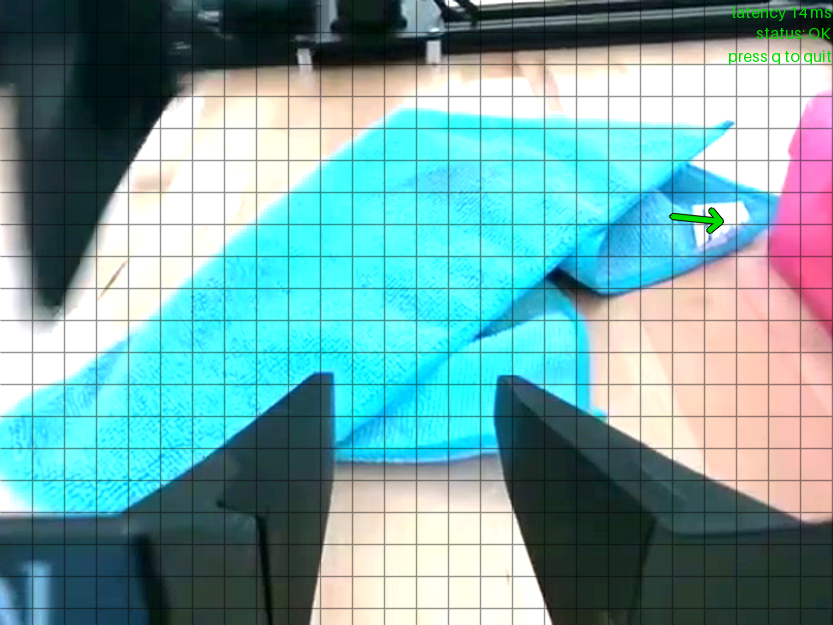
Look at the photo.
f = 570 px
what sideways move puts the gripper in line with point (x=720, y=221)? My estimate is 0.150 meters to the right.
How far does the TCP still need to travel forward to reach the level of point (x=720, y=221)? 0.161 meters forward.
